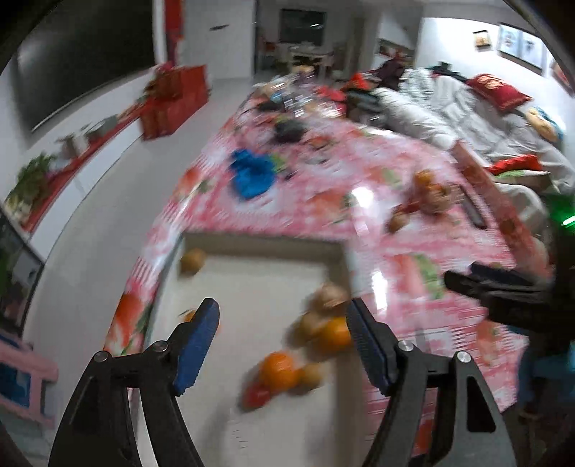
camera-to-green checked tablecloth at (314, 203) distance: No green checked tablecloth in view
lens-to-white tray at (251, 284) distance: 25 centimeters
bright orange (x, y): (278, 370)
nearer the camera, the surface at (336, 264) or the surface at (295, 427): The surface at (295, 427)
